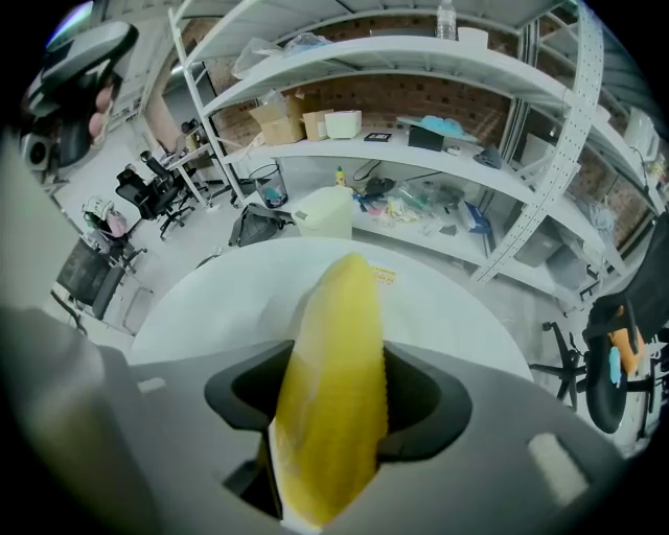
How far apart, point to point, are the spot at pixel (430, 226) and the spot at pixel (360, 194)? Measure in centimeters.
50.4 centimeters
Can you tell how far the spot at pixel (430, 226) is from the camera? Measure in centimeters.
79.2 centimeters
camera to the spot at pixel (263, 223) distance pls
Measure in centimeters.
114.8 centimeters
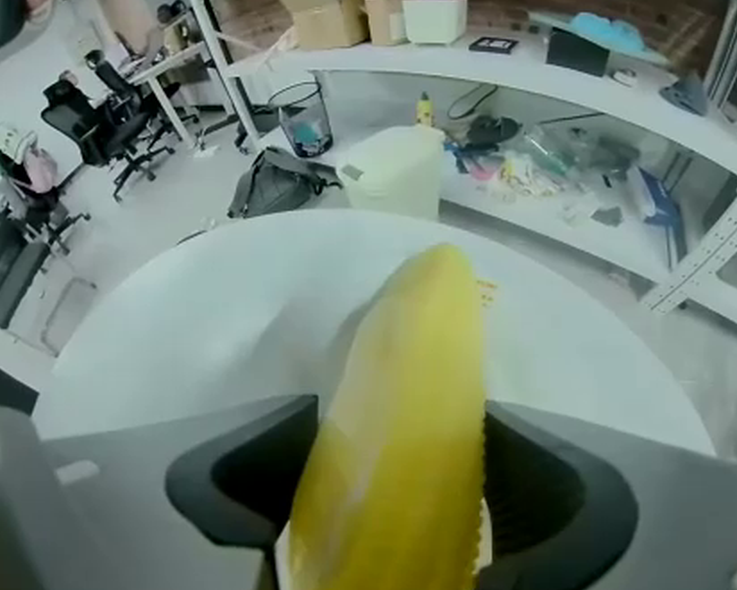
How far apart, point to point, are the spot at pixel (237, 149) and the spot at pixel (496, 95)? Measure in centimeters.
168.0 centimeters
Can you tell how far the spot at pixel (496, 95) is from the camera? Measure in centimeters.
87.6 centimeters
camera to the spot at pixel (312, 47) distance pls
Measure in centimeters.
70.6 centimeters
